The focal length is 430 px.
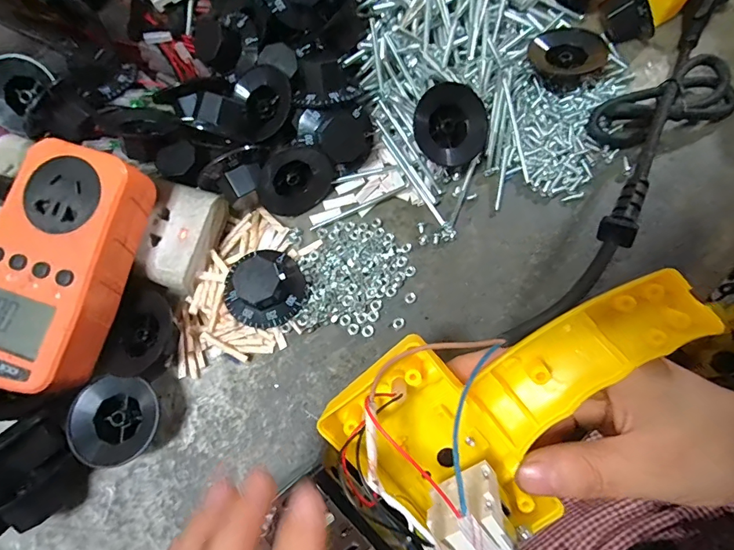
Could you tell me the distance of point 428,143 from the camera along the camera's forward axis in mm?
262

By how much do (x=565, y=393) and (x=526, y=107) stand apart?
0.651ft

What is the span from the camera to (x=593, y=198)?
281 millimetres

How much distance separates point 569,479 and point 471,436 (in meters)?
0.046

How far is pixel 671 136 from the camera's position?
0.293 meters

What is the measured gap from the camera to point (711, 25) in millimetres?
308

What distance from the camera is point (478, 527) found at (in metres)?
0.150

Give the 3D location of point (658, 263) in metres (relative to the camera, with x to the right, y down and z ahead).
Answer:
(0.184, -0.007, 0.267)

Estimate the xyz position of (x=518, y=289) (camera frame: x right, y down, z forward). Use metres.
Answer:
(0.095, 0.009, 0.267)

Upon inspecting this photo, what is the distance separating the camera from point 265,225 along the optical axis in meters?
0.283

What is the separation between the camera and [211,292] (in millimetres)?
265

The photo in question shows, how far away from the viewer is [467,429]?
20.4 centimetres

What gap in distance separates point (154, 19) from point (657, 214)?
1.284 ft

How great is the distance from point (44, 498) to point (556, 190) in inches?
13.74

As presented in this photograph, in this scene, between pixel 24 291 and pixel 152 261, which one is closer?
pixel 24 291

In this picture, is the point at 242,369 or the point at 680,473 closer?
the point at 680,473

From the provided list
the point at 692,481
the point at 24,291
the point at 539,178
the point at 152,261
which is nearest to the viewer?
the point at 692,481

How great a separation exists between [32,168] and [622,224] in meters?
0.304

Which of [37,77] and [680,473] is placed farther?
[37,77]

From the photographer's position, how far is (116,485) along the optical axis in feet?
0.805

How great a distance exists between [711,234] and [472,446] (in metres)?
0.213

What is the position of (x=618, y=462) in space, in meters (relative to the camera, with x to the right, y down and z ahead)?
(0.099, 0.074, 0.167)

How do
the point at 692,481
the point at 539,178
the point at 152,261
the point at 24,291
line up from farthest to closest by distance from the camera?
the point at 539,178 → the point at 152,261 → the point at 24,291 → the point at 692,481
